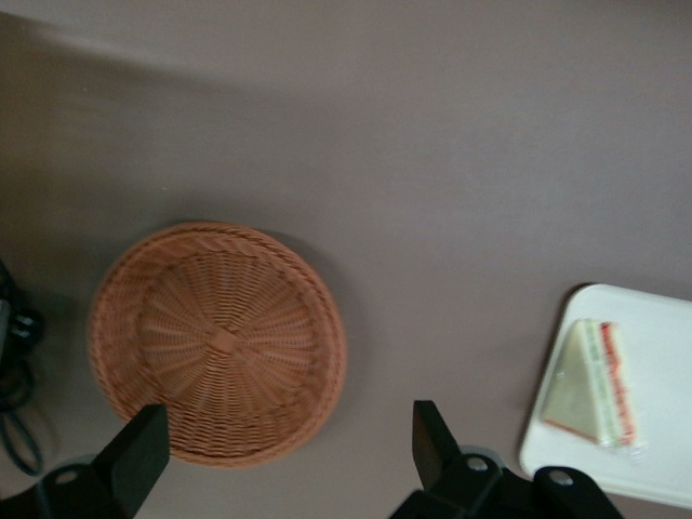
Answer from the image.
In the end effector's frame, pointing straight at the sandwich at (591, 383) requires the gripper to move down.
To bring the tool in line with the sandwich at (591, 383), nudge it right.
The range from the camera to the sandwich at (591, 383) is 474 mm.
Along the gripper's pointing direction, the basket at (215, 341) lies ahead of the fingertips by 340 mm.
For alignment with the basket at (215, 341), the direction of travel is left.
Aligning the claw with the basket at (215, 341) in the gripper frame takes 150 mm left and 99 mm down.
